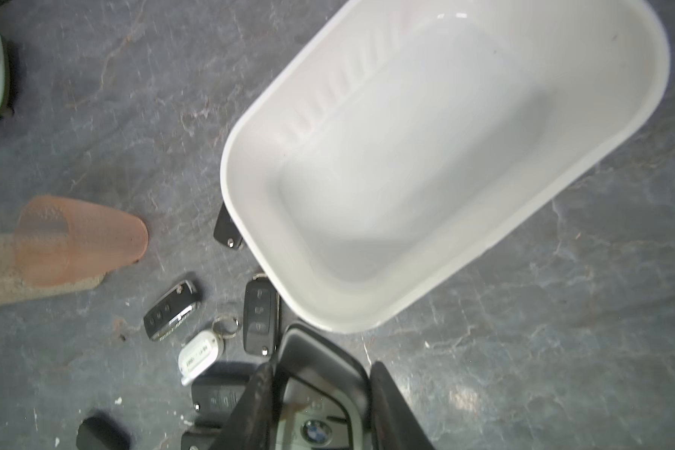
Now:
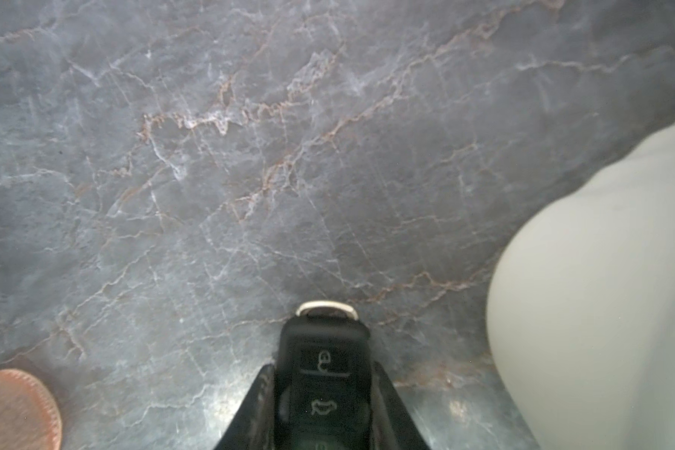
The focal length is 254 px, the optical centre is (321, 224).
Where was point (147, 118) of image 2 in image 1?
[181, 115]
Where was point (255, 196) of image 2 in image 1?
[216, 139]
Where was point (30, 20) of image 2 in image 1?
[143, 85]
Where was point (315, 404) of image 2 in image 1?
moved
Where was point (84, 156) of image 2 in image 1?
[159, 131]
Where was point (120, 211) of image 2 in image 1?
[171, 150]
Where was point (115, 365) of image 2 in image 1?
[167, 210]
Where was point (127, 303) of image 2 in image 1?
[172, 185]
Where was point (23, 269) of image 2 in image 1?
[137, 177]
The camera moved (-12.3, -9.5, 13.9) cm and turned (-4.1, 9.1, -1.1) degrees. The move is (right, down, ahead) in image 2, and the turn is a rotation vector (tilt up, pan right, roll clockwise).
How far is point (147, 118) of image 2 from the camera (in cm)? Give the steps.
In image 1: (181, 115)
Lens distortion: small, but non-square pixels can throw off triangulation
Depth by eye ≈ 10.4 cm
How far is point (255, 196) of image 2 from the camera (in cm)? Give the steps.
In image 1: (216, 139)
Lens distortion: small
Without the rotation = (216, 139) rotated by (4.1, -9.1, 1.1) degrees = (163, 107)
Shift in x = 163 - 255 = -92 px
Pixels from centre = 163 - 321 = -158 px
Depth = (focal length * move right - pixels from centre * move ahead) / shift = (254 * (-12.3) - (-158) * 13.9) / (-92) = (-3124.2 - (-2196.2)) / (-92) = -928 / (-92) = 10.1 cm
